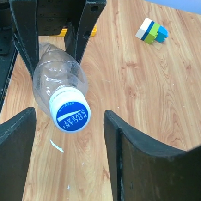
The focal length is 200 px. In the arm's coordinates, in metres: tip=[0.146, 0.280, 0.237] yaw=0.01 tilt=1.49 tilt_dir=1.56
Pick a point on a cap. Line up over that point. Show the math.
Cap: pixel (70, 111)
Going straight down, the gripper lands at: (69, 112)
Offset right in the image ≈ 0.000 m
Offset up in the image ≈ 0.000 m
Image right, in the arm's axes = (cos(yaw), sin(yaw)) = (cos(0.01), sin(0.01)) = (1.000, 0.010)
Image up, in the arm's axes = (-sin(yaw), cos(yaw)) = (-0.010, 1.000)
Move = offset right × image right + offset up × image up = 0.000 × (1.000, 0.010) + 0.000 × (-0.010, 1.000) = (0.000, 0.000) m
Goal = tip + move = (0.146, 0.280) + (0.000, 0.000) = (0.146, 0.280) m
Length of the move = √(0.000² + 0.000²) = 0.000 m
Lined up before moving (within 0.02 m)? 0.000 < 0.02, so yes
